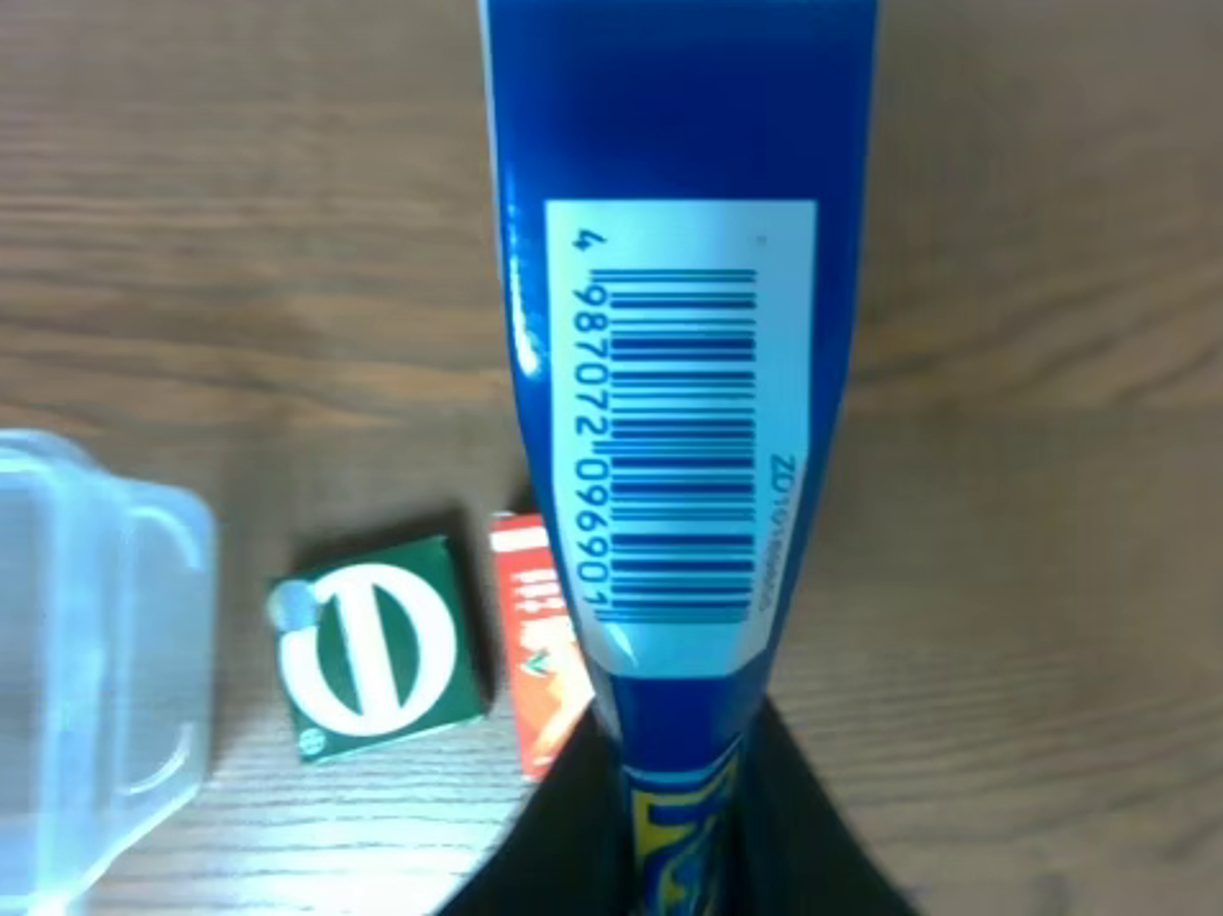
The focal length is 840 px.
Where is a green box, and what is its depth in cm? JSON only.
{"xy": [380, 681], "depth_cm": 27.7}
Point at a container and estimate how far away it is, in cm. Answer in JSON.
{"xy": [37, 558], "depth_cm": 29.4}
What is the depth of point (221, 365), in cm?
30.7
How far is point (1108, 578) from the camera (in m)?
0.327
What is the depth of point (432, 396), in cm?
31.2
